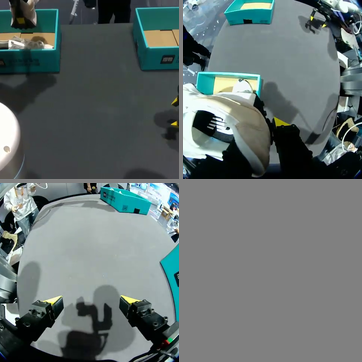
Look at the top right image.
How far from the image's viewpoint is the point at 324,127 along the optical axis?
0.455 m

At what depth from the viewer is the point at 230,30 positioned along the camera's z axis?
374 mm

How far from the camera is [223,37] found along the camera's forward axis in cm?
37.0

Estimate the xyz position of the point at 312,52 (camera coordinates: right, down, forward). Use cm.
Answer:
(26.7, -24.6, 43.8)

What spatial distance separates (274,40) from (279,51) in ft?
0.278

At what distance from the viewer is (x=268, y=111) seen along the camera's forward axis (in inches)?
16.19

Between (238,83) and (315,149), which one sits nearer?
(238,83)

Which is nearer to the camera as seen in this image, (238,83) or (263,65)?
(238,83)

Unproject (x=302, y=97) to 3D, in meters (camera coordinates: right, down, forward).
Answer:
(0.175, 0.046, 0.431)

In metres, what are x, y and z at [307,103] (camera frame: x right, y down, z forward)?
(0.208, 0.083, 0.435)

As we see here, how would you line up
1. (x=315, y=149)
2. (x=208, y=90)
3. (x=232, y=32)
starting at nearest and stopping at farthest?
1. (x=208, y=90)
2. (x=232, y=32)
3. (x=315, y=149)

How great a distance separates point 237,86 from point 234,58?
16.9cm

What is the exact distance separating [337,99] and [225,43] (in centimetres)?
91.0

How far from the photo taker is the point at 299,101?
42.9cm

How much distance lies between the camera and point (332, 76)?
1.498ft

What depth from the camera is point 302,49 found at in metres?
0.429

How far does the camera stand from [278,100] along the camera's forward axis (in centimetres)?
41.6

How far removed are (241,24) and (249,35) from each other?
0.146 metres

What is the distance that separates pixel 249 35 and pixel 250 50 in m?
0.122

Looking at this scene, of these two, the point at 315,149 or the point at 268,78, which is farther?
the point at 315,149

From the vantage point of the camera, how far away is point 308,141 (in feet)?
1.457

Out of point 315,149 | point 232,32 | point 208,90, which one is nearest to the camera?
point 208,90

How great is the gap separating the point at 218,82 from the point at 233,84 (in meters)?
0.101
